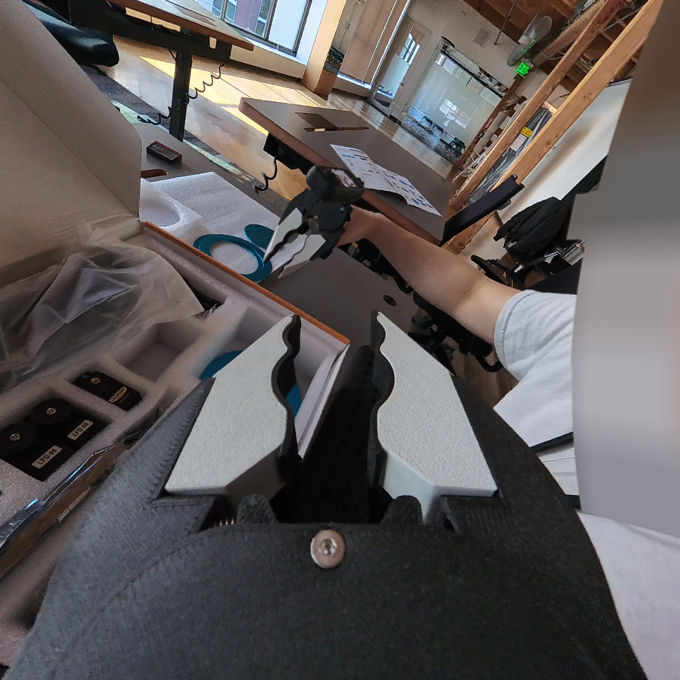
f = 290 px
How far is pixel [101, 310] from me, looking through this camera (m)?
Approx. 0.237 meters

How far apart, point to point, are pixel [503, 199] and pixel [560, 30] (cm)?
Approx. 667.0 centimeters

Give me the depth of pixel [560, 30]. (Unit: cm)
Approx. 499.5 centimeters

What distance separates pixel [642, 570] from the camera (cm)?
Approx. 20.7 centimeters

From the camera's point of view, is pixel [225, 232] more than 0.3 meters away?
Yep

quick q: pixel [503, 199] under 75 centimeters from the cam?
Nope

